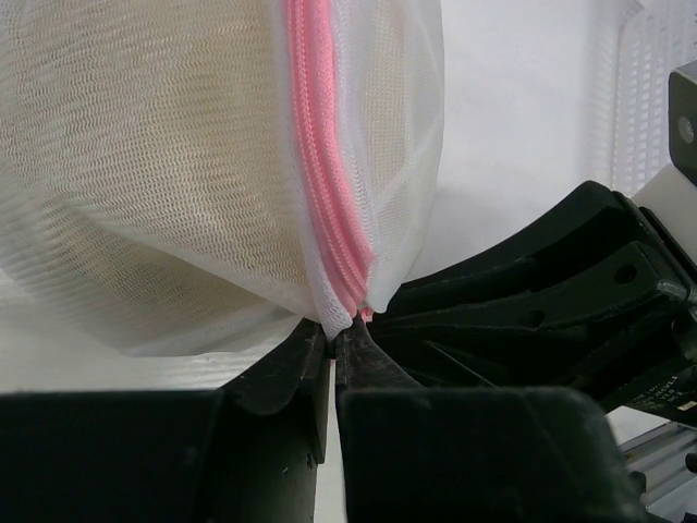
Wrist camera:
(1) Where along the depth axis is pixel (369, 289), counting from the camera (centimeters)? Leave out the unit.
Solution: 13.5
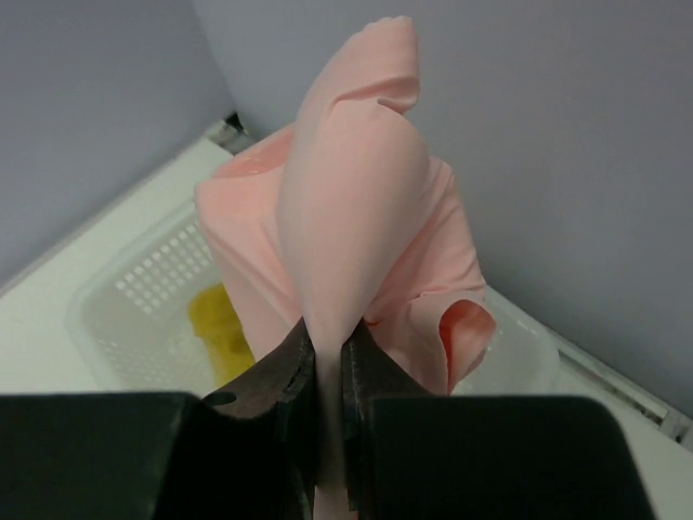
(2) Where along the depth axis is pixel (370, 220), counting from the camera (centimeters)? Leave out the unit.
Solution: 11.7
